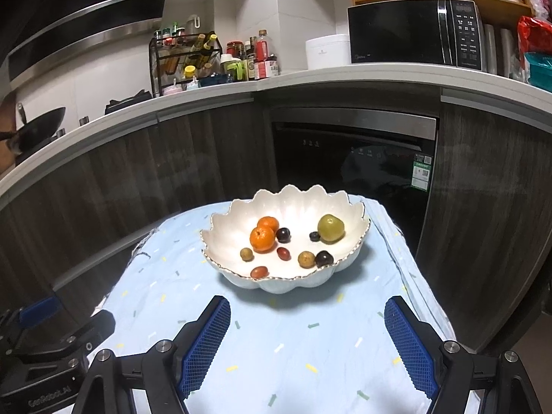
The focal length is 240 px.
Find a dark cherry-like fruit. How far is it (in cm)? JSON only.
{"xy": [283, 235], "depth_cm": 43.0}
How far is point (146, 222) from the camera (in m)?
0.640
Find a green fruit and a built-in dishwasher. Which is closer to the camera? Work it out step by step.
Green fruit: at (330, 227), depth: about 40.4 cm
Built-in dishwasher: at (376, 155), depth: about 55.3 cm
Compare the depths: 40.4 < 55.3
Closer to the camera: green fruit
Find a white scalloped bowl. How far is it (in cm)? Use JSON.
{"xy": [298, 210], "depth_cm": 49.5}
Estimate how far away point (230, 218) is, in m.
0.454
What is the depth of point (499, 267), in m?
0.406
